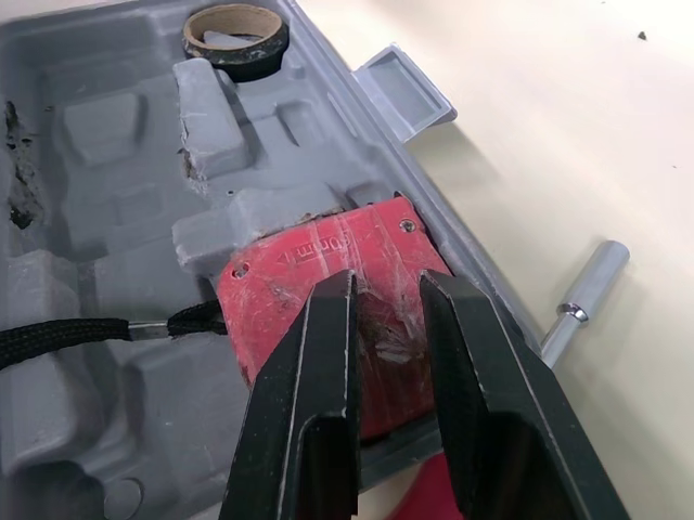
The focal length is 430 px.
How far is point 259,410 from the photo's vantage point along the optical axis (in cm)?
6.0

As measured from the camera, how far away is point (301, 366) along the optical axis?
0.065 meters

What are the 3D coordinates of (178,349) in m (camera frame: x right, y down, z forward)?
(-0.044, 0.023, 0.108)

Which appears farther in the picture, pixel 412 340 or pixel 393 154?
pixel 393 154

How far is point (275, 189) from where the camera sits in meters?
0.134

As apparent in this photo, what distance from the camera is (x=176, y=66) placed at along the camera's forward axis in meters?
0.155

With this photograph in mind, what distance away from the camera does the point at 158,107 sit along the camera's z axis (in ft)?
0.516

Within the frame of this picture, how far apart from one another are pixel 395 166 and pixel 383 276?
0.040m

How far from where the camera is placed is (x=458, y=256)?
4.41 inches

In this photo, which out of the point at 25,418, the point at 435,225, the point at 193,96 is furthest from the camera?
the point at 193,96

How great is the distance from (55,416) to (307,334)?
5.8 cm

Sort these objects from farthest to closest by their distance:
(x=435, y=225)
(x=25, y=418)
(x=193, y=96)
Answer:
(x=193, y=96) → (x=435, y=225) → (x=25, y=418)

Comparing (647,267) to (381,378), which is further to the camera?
(647,267)

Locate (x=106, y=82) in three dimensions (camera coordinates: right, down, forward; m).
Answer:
(-0.094, -0.069, 0.162)

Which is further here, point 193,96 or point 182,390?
point 193,96

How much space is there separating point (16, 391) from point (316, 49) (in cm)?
13.7

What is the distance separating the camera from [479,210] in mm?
140

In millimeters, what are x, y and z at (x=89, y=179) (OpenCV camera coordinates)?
(-85, -27, 138)

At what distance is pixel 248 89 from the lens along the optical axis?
0.527 feet

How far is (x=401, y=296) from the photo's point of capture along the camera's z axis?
0.104m

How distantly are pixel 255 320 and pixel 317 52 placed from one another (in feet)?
0.349

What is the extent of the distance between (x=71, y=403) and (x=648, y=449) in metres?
0.132
